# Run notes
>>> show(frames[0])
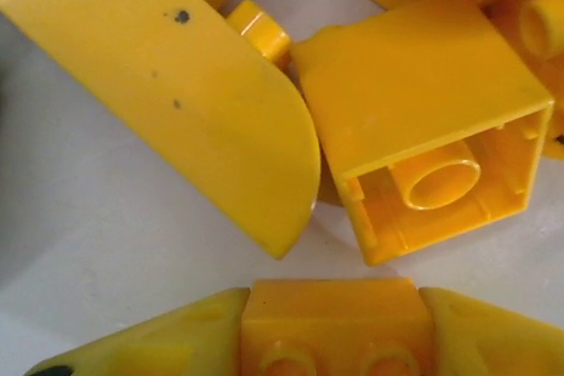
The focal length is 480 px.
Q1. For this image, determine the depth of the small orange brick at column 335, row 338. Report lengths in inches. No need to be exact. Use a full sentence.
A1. The distance from the camera to the small orange brick at column 335, row 338 comes out to 3 inches.

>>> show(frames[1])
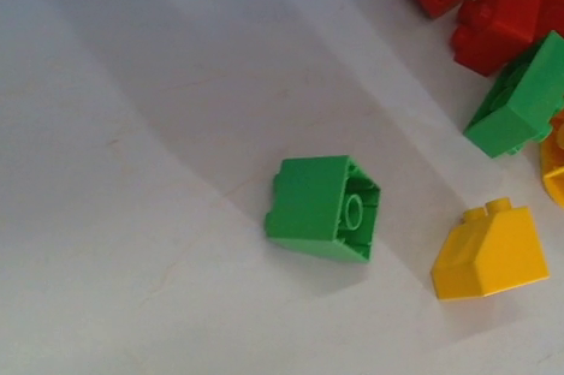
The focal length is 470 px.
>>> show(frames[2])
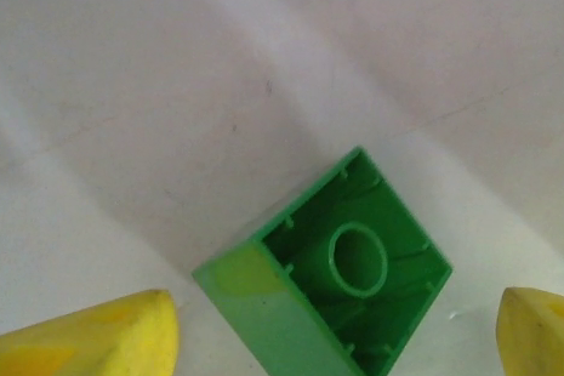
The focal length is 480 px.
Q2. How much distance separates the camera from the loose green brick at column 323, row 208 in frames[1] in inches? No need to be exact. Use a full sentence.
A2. From where the picture was taken, the loose green brick at column 323, row 208 in frames[1] is about 6 inches away.

